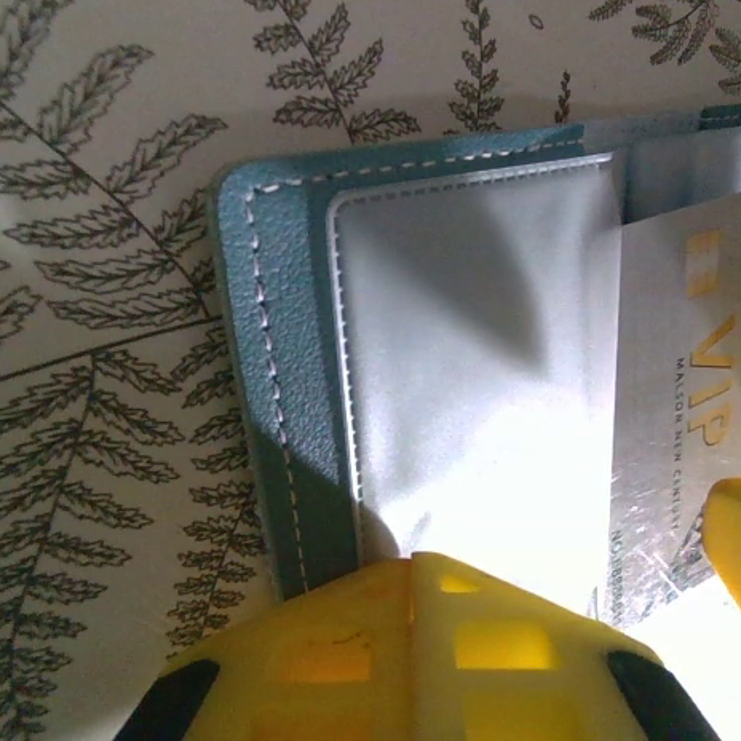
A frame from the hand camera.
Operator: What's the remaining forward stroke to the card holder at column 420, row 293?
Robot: 0.9 cm
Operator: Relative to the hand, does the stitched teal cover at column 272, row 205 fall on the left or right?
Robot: left
